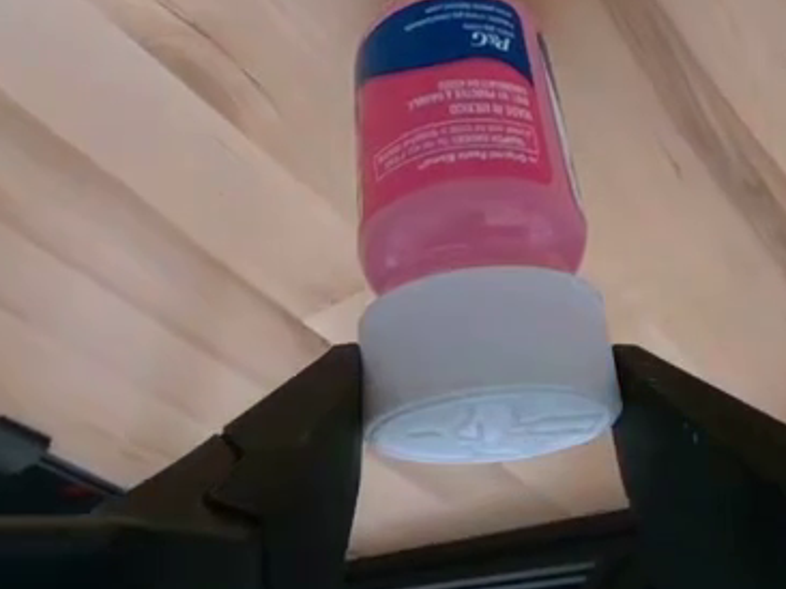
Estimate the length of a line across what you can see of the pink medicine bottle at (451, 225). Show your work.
Real size ≈ 3.4 cm
Edge pixels: (360, 232), (583, 216)
Apparent size = √((583 - 360)² + (232 - 216)²) = 224 px
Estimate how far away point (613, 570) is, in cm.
27.4
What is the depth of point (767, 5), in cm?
12.4
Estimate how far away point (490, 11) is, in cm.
11.7
